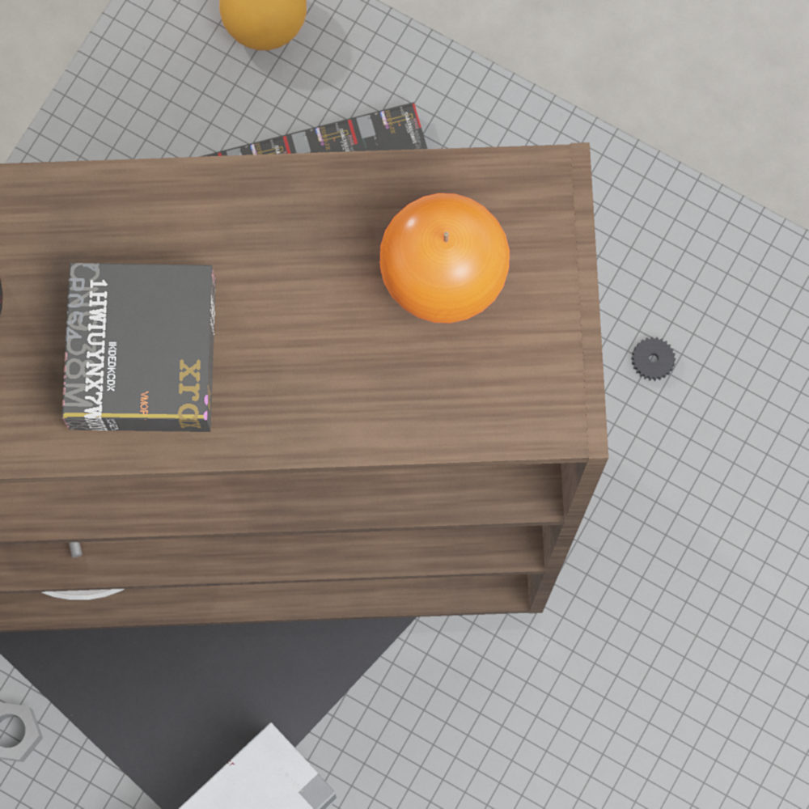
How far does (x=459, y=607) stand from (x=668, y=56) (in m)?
1.127

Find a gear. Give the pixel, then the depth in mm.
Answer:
(657, 351), 1757 mm

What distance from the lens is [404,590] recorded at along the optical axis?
5.608 feet

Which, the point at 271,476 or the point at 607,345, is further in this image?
the point at 607,345

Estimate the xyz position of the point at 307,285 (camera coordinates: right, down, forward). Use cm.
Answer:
(-5.1, -6.2, 122.3)

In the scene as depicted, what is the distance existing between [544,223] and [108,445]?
256 millimetres

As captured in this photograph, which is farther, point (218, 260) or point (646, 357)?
point (646, 357)

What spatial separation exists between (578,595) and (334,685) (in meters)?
0.191

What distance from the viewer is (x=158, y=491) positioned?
1.373m

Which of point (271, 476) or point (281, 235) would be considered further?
point (271, 476)

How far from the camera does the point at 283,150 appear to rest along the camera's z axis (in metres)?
1.781

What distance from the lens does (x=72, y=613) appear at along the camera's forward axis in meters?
1.703

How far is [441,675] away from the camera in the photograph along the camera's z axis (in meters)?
1.705

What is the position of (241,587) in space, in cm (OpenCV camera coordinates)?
(-11.9, 13.4, 170.9)

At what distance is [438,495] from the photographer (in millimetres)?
1373

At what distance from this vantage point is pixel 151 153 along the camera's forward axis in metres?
1.799

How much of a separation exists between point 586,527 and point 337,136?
0.353 metres

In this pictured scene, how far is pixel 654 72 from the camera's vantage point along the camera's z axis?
8.705 feet
